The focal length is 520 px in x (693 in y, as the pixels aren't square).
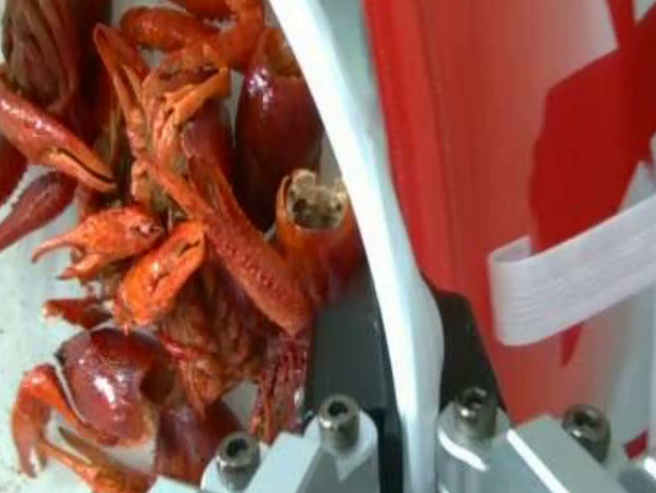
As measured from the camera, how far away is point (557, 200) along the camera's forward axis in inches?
9.83

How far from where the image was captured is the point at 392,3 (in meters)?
0.203

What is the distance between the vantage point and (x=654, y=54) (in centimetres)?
27.8

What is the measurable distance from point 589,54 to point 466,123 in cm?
8.2

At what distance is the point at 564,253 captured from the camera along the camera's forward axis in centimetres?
23.0

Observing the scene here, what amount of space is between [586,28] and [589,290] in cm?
9.5

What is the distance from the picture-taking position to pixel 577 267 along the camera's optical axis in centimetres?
23.4

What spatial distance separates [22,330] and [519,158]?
21.5 centimetres

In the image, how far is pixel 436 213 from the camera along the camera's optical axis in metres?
0.217

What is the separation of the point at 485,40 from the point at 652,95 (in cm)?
12.6

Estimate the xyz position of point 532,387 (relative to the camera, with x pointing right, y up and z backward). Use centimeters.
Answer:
(9.9, -5.1, -24.9)

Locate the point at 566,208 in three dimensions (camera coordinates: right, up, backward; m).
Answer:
(0.118, 0.014, -0.253)

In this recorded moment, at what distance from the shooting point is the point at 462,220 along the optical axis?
0.734 ft

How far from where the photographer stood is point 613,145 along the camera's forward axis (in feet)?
0.880

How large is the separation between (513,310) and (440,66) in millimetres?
86

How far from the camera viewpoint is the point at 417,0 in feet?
0.671

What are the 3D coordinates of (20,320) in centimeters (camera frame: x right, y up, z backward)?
(-11.7, -2.1, -20.1)
